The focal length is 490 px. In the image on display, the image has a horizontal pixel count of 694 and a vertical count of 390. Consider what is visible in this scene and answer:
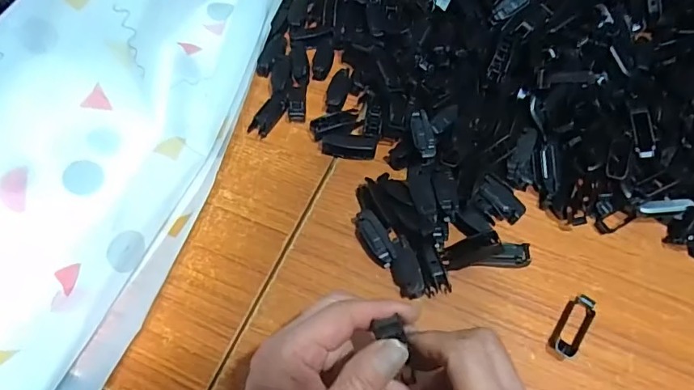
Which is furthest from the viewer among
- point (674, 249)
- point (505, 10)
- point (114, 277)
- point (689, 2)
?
point (689, 2)

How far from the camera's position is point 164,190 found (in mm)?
400

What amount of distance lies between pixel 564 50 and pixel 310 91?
9.75 inches

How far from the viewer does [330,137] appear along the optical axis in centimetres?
44.5

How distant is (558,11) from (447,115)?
14.9cm

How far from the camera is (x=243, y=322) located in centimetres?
36.4

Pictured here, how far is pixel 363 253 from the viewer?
0.400m

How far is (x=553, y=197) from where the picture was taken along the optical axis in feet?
1.385

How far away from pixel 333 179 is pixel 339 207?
2.9 cm

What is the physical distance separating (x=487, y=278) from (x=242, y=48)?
0.325 metres

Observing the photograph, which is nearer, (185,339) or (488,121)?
(185,339)

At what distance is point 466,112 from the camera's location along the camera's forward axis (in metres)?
0.454

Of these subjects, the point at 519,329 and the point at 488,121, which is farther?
the point at 488,121

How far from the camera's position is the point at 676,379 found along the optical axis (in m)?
0.359

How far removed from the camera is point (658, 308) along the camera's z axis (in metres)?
0.387

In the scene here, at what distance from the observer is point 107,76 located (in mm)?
429

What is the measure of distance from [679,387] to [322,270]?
0.911 feet

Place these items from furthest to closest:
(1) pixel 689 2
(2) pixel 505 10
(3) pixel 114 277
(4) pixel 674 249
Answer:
(1) pixel 689 2 → (2) pixel 505 10 → (4) pixel 674 249 → (3) pixel 114 277

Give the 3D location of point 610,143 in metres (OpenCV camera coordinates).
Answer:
(0.226, -0.044, 0.417)

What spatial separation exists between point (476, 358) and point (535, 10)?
0.355 m

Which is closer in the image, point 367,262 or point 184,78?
point 367,262

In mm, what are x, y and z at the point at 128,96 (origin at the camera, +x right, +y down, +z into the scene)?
(-196, -88, 435)

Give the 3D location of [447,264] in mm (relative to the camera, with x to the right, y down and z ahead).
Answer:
(81, 57, 392)
